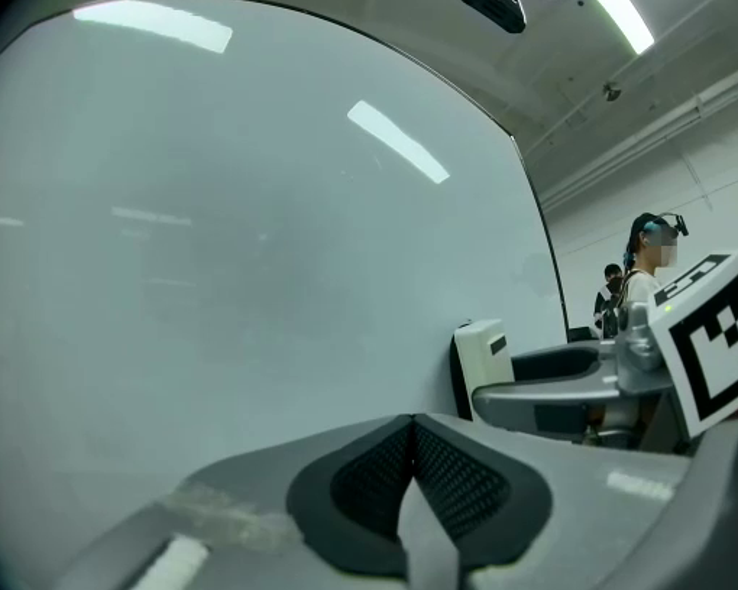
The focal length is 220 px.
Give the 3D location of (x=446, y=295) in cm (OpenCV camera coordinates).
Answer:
(7.7, 0.1, 20.8)

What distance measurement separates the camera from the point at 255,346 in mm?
127

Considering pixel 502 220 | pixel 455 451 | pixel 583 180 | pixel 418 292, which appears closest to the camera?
pixel 455 451

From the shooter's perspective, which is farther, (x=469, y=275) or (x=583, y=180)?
(x=583, y=180)

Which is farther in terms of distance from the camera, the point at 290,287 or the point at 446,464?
the point at 290,287

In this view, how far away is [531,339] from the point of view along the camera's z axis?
0.267 metres

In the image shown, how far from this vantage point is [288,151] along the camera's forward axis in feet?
0.539

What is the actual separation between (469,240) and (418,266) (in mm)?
97

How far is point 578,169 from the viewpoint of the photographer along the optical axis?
76.00 inches

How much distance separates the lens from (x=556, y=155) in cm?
198.4

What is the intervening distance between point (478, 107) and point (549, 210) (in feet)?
10.943

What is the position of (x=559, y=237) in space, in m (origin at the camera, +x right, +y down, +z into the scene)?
(2.740, -0.869, 2.430)

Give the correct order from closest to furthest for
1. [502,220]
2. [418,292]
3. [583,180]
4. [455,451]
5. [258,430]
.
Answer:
[455,451] < [258,430] < [418,292] < [502,220] < [583,180]

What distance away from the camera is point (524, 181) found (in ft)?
1.353

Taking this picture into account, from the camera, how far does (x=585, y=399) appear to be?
0.079 meters

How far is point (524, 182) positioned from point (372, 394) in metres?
0.563

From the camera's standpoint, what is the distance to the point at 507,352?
15.4cm

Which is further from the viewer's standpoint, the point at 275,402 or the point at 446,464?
the point at 275,402

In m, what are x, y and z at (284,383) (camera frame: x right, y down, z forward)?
(-0.055, 0.056, 0.132)

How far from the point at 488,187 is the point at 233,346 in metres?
0.391

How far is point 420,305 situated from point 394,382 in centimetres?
7.1

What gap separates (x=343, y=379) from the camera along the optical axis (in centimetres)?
15.0

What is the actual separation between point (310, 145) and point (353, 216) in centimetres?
7.9
